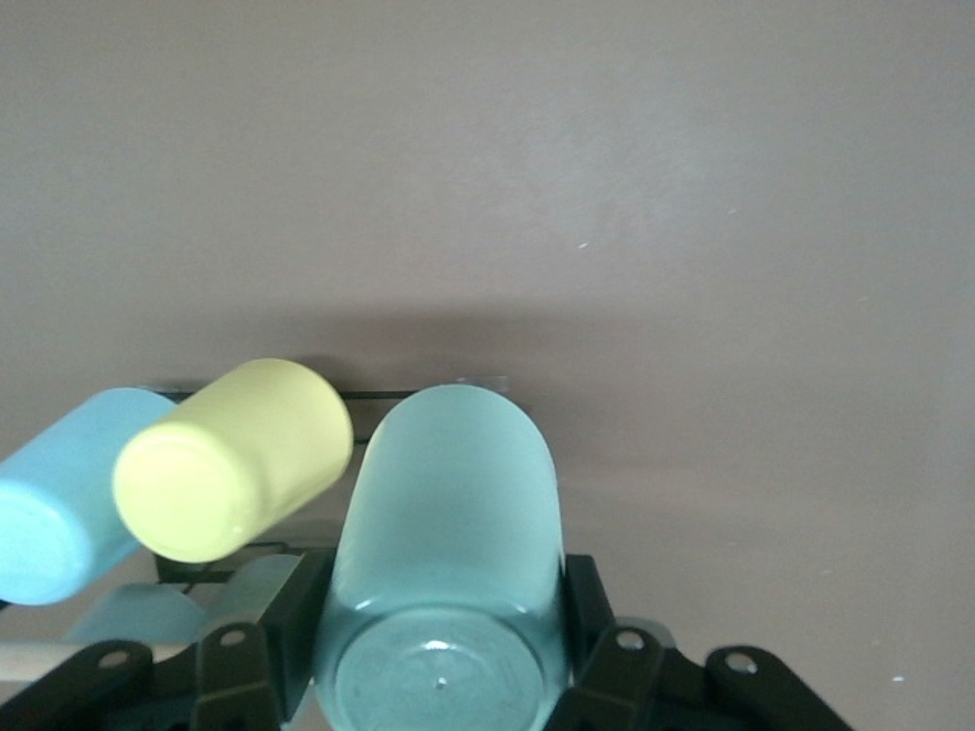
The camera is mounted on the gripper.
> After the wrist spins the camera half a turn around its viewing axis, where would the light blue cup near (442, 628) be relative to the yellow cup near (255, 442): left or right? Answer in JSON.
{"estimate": "left"}
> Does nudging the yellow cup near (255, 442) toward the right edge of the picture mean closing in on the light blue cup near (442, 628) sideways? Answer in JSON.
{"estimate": "yes"}
